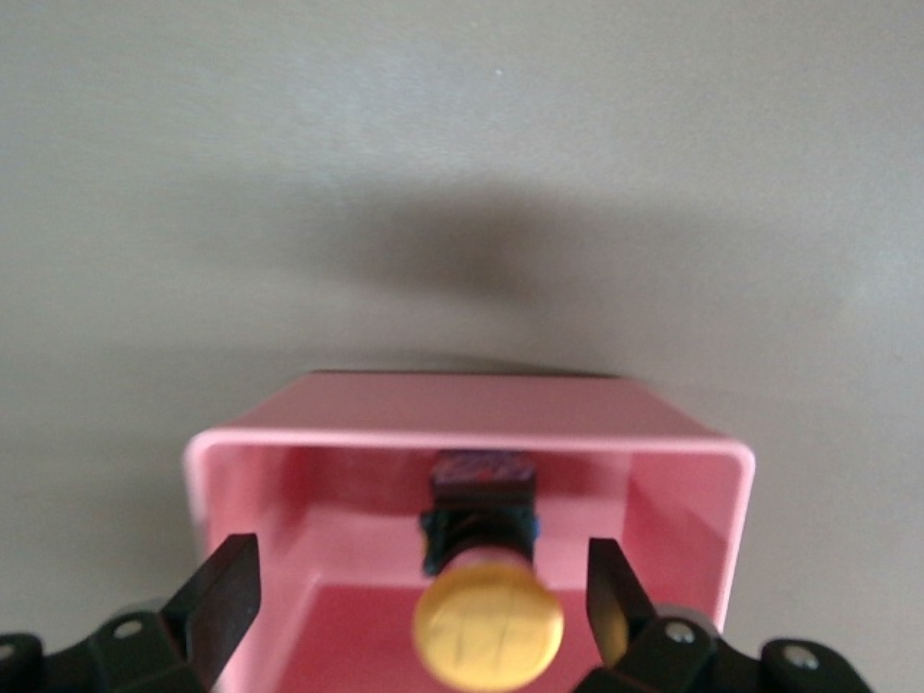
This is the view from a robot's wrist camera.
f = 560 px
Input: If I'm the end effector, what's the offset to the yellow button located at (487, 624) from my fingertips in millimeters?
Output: Right: 16 mm, down: 8 mm, back: 23 mm
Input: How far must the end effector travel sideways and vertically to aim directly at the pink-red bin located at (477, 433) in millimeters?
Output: Right: 14 mm, up: 39 mm
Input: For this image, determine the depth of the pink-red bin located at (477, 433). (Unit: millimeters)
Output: 148 mm
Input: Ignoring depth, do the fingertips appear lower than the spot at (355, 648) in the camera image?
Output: No
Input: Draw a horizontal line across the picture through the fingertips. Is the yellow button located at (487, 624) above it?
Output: No
